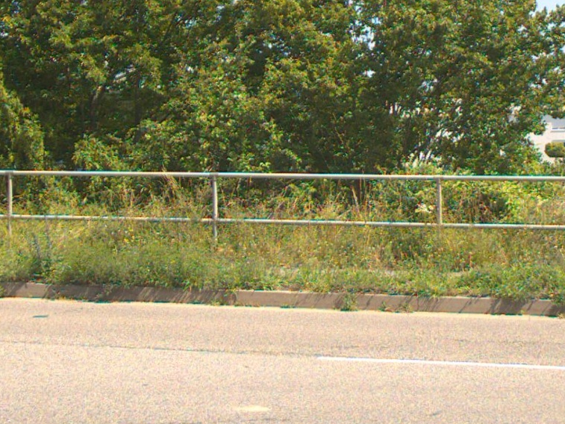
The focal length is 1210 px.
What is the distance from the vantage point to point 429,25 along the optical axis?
16.8 metres

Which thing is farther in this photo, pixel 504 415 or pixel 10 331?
pixel 10 331

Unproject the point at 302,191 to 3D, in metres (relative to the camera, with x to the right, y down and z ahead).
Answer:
(0.29, -0.27, 17.13)

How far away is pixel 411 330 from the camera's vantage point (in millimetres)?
10822

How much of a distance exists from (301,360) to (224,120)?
9662 mm

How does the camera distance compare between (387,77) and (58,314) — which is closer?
(58,314)

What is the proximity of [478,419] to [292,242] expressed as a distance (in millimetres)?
9171

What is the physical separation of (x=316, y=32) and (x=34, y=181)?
4949mm

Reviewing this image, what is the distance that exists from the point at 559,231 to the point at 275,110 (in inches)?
205

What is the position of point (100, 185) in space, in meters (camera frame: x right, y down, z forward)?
(-2.85, -0.39, 18.87)

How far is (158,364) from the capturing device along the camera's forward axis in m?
8.83

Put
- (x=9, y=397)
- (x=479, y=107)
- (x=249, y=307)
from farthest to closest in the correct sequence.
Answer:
1. (x=479, y=107)
2. (x=249, y=307)
3. (x=9, y=397)

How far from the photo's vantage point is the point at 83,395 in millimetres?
7612

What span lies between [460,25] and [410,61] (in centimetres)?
216

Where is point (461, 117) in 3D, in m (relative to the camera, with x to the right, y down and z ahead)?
(3.19, -1.60, 21.36)

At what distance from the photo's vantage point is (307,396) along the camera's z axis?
7873 millimetres

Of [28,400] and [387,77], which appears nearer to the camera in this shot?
[28,400]

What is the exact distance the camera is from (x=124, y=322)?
11.2 meters

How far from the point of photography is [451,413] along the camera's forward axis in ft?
23.7

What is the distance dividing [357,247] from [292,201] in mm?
1428

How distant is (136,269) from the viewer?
43.8 feet

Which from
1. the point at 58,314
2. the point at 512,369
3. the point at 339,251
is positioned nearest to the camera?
the point at 512,369

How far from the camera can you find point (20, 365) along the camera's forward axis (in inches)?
347
